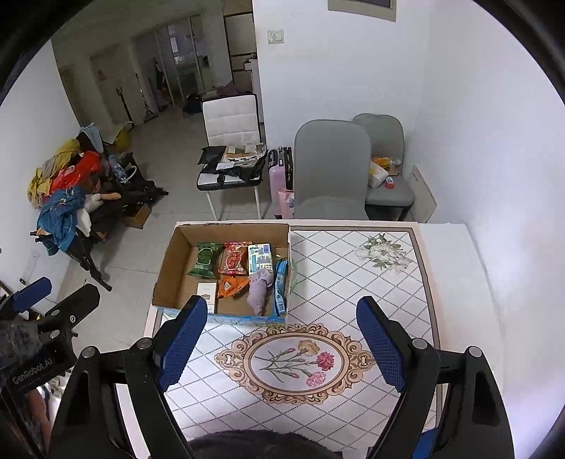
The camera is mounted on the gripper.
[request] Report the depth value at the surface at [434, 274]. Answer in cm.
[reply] around 58 cm
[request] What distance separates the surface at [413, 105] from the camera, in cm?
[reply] around 101 cm
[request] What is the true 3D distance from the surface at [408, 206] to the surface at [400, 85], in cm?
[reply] around 79 cm
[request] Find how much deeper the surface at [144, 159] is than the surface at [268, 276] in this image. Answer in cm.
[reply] around 197 cm
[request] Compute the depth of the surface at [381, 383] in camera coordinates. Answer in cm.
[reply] around 42 cm
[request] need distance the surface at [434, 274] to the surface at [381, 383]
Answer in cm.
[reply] around 39 cm
